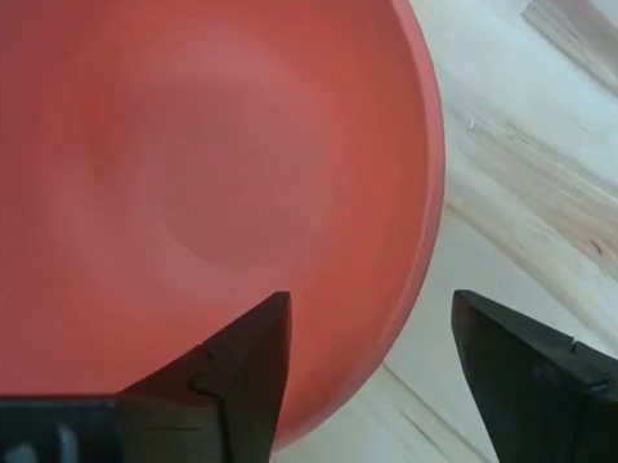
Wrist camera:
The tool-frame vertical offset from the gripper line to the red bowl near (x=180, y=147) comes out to 3.1 cm up.
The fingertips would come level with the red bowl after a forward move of 6.1 cm.
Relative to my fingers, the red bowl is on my left.
